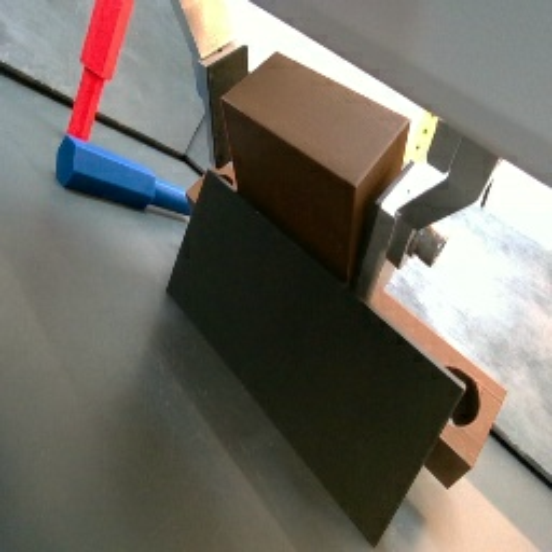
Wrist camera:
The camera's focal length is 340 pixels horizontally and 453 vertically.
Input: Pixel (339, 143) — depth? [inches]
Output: 4.1 inches
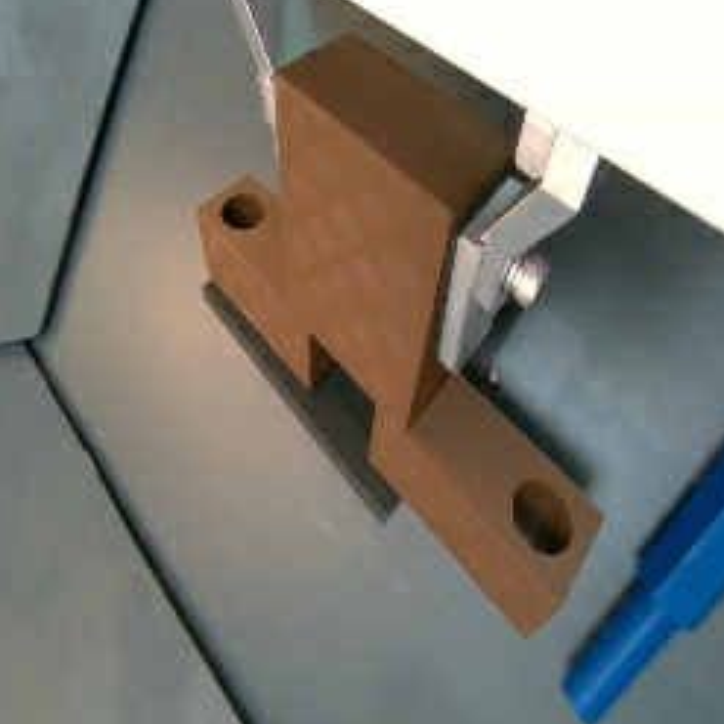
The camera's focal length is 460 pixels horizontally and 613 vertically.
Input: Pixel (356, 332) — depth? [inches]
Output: 5.7 inches
